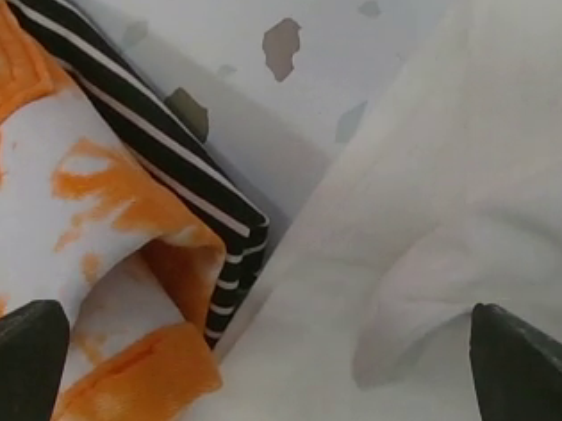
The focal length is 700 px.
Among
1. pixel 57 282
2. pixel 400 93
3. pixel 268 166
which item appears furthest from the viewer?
pixel 268 166

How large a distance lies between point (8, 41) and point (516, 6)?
138mm

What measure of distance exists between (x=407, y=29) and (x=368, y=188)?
42 mm

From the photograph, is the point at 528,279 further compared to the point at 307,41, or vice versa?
the point at 307,41

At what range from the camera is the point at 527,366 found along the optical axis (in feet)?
0.365

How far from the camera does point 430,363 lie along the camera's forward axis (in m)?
0.184

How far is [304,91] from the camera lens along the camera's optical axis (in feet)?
0.631

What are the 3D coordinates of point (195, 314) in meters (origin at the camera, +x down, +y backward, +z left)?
(0.030, -0.201, 0.024)

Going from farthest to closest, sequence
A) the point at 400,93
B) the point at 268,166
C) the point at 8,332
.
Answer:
the point at 268,166
the point at 400,93
the point at 8,332

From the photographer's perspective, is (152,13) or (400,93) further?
(152,13)

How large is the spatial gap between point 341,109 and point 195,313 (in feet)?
0.233

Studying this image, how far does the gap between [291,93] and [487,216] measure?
6.3cm

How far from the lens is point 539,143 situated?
6.40 inches

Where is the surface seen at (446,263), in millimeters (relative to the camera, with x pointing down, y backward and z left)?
(13, -177, -43)

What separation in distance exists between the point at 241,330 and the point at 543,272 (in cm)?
9.2

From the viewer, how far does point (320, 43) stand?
18.8 centimetres

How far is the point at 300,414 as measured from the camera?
20.8 centimetres

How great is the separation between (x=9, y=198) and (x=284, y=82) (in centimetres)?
7.8

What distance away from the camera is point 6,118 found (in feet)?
0.577

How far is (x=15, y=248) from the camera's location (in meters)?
0.164

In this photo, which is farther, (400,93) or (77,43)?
(77,43)

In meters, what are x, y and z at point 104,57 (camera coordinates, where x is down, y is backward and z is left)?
(-0.047, -0.214, 0.054)

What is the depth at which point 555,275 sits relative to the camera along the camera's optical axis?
0.542 ft
